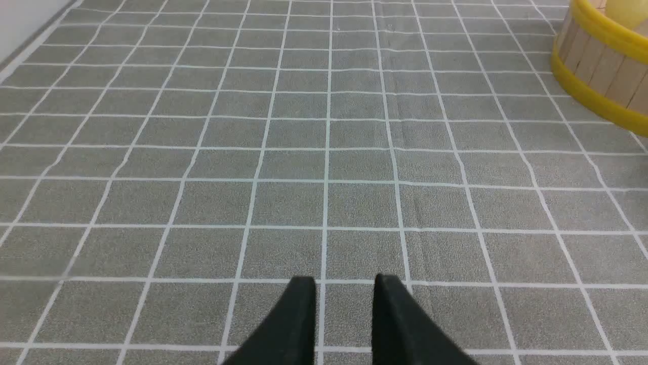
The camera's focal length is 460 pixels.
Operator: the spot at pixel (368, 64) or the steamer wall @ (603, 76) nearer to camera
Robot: The steamer wall @ (603, 76) is in front.
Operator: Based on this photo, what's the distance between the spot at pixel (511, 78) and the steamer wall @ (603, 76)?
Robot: Roughly 7.5 cm in a straight line.
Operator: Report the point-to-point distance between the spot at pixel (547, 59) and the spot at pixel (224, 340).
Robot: Approximately 39.6 cm.
